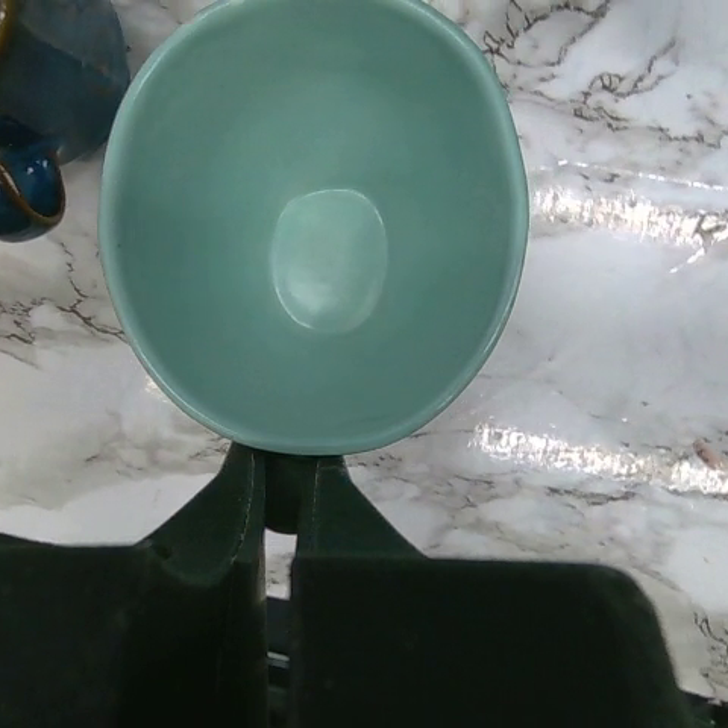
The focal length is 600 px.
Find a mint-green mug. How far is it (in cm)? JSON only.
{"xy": [313, 203], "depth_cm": 15.4}
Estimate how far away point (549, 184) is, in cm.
19.4
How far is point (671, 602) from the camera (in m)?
0.217
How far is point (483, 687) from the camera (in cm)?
2.9
